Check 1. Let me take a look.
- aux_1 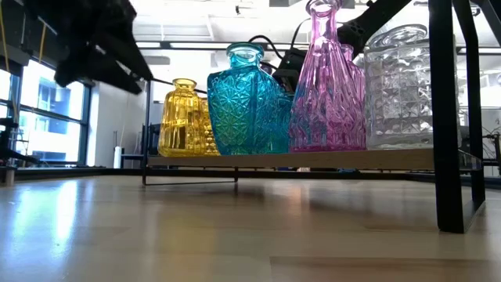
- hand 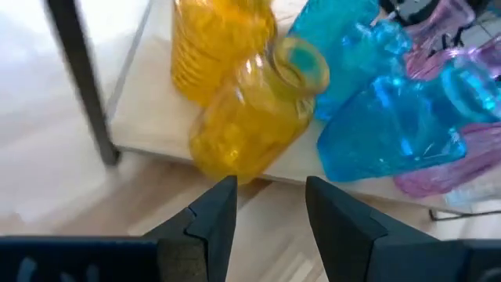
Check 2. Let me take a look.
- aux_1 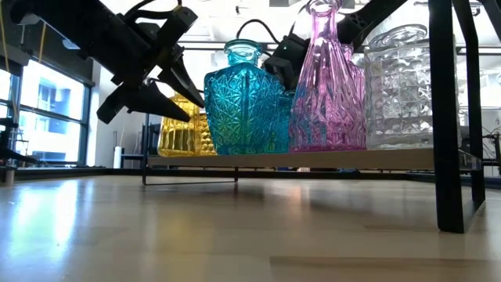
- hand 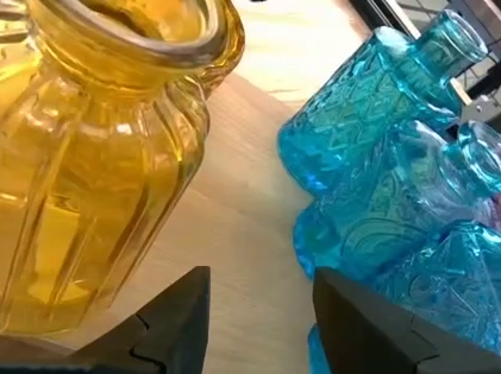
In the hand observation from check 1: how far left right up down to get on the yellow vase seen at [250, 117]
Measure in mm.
11 mm to the left and 18 mm up.
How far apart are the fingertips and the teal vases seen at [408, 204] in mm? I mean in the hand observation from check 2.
73 mm.
